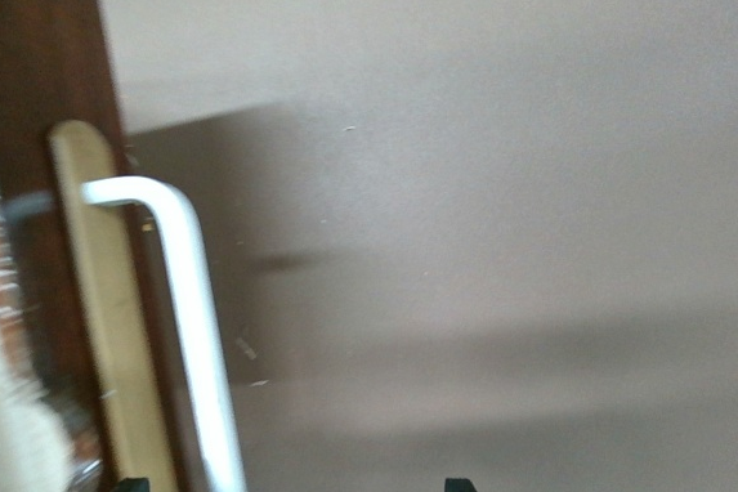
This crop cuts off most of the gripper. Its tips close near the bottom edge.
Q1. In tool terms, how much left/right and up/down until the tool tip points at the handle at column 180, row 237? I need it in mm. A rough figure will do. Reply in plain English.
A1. 43 millimeters left and 84 millimeters up to line up with the handle at column 180, row 237.

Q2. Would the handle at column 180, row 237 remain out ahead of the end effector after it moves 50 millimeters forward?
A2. no

